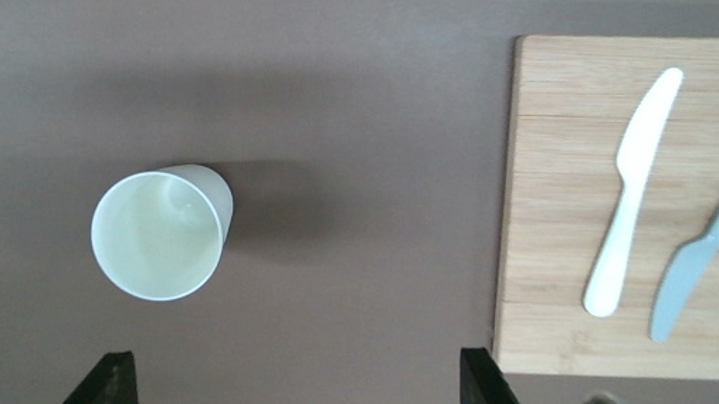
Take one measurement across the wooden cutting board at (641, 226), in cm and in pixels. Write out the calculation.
Physical size ≈ 23.6 cm
Opposite edges: (639, 376), (645, 39)
Size in the image = √((645 - 639)² + (376 - 39)²) = 337 px
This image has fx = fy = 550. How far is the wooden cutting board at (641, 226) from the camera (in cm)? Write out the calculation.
Distance from the camera = focal length · physical size / size in the image = 550 · 23.6 / 337 = 38.5 cm
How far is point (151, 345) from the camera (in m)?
0.408
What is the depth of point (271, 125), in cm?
37.8
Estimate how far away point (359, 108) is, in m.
0.375
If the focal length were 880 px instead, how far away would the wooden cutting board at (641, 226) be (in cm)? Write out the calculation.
Distance from the camera = focal length · physical size / size in the image = 880 · 23.6 / 337 = 61.6 cm
